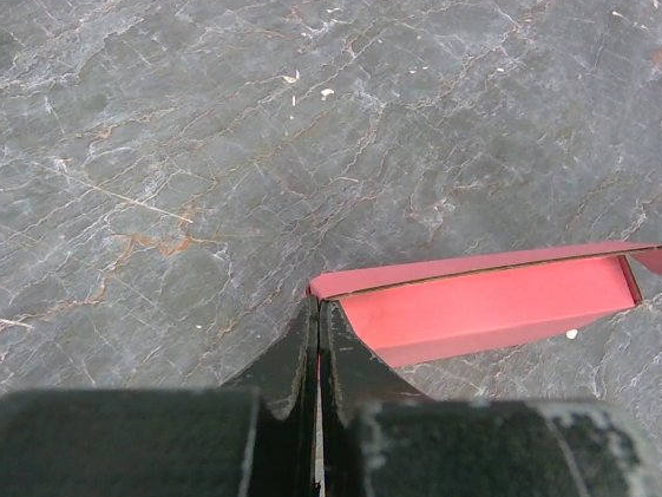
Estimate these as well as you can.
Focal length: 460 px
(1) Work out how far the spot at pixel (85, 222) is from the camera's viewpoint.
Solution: approx. 23.6 cm
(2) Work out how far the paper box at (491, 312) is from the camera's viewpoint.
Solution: approx. 16.5 cm
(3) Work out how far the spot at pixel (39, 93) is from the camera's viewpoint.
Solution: approx. 26.2 cm
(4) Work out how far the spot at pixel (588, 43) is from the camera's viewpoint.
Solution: approx. 35.8 cm
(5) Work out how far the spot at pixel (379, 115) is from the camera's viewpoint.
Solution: approx. 29.5 cm
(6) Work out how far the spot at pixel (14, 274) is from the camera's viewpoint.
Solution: approx. 22.0 cm
